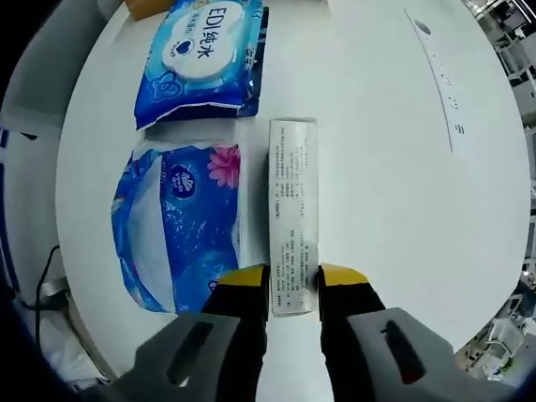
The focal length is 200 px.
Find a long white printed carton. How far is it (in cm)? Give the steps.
Location: (293, 211)
Opposite edges: (269, 217), (318, 217)
Size in the image = 318 - 269 = 49 px
True size ≈ 2.7 cm
Distance = focal length × true size / size in the image = 200 × 2.7 / 49 = 11.0 cm
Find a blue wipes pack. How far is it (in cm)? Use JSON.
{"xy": [203, 52], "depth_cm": 13.2}
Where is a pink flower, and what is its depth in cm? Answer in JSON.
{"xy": [223, 167], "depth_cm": 12.7}
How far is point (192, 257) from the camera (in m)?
0.10
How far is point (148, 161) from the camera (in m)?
0.11
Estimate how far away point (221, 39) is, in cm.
13.5
